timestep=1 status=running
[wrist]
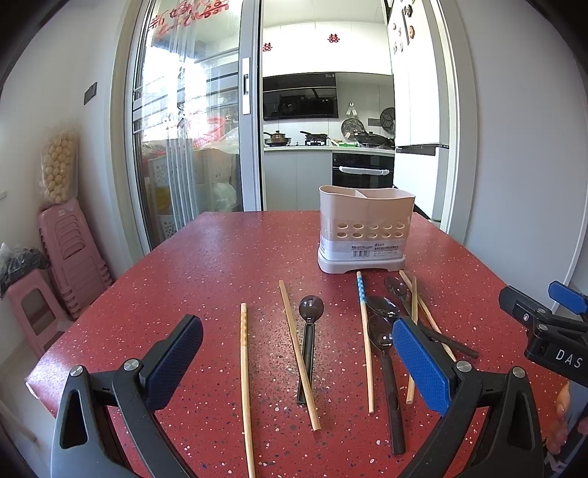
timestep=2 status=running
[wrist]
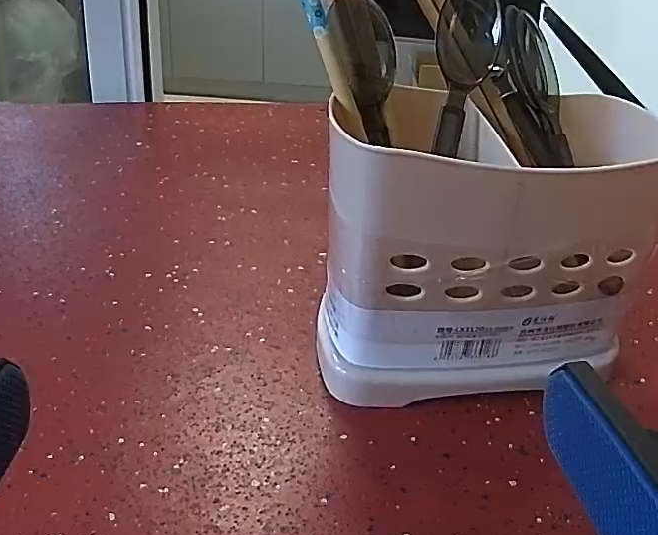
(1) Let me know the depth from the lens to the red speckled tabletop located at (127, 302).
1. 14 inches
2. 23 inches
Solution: 1
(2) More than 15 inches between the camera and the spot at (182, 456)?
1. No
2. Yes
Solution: 1
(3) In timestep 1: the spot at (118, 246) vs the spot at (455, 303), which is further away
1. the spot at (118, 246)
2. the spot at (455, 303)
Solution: 1
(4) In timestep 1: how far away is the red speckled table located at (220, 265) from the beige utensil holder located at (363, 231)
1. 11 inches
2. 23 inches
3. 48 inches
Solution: 1
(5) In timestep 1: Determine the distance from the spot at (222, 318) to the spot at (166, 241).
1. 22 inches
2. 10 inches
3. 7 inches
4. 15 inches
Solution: 4
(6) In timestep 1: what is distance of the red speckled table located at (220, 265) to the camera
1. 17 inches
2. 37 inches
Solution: 1
